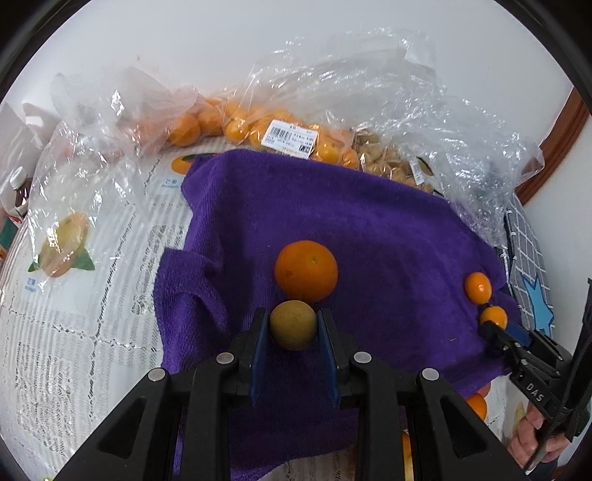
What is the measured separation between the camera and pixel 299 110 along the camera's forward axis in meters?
0.237

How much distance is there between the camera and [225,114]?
0.230m

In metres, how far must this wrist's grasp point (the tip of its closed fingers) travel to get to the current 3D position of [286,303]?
0.015

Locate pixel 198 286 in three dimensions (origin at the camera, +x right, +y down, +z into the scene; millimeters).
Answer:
(-45, 14, 101)

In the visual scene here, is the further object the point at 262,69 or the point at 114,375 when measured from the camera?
the point at 262,69

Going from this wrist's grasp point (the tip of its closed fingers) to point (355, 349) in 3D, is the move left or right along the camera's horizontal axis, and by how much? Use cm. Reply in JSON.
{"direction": "right", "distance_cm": 2.6}

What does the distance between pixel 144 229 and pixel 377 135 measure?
0.948 ft

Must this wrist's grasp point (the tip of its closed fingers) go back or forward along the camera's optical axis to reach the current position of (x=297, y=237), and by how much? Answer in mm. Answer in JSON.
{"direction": "forward", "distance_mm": 51}

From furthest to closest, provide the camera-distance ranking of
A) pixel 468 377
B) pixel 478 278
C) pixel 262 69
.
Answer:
pixel 262 69 > pixel 478 278 > pixel 468 377

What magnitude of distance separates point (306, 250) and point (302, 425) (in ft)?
0.349

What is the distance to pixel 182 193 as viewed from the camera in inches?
7.00

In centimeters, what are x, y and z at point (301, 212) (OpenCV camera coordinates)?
(0.8, -3.9, 19.7)

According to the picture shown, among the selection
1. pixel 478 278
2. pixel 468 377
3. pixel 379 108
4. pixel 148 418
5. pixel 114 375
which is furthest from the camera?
pixel 379 108

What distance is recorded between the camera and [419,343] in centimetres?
15.1

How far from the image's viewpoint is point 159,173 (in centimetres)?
18.8

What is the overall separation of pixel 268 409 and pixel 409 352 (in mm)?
111

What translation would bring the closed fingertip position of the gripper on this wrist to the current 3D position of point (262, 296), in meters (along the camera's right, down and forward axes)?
(-0.019, -0.009, 0.015)

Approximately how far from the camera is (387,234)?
0.212 metres

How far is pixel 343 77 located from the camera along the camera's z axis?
0.227 m

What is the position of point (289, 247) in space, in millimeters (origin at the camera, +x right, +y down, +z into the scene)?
(-2, -6, 140)

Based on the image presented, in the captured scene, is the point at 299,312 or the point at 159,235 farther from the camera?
the point at 159,235

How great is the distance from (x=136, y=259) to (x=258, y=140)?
7.12 inches

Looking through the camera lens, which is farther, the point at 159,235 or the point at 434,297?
the point at 434,297

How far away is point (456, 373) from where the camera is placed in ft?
0.464

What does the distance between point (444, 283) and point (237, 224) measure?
0.677ft

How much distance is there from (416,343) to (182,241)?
0.197m

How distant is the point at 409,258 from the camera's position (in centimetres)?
20.1
